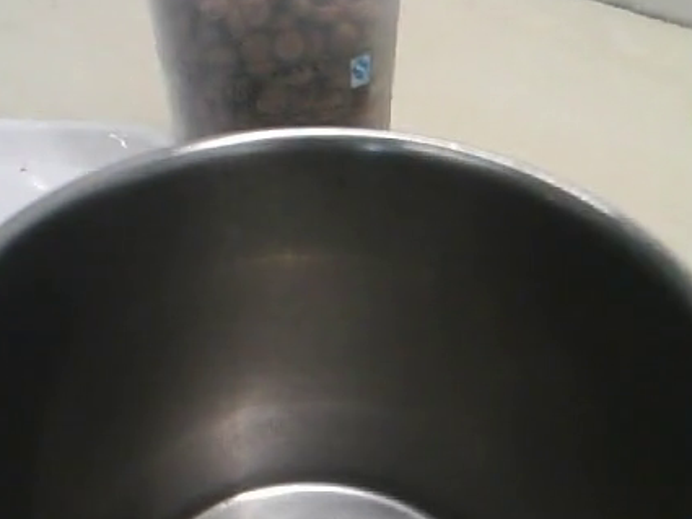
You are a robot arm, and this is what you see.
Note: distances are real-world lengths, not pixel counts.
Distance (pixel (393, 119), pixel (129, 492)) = 23.1 cm
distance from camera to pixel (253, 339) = 12.8 cm
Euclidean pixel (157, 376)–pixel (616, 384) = 6.5 cm
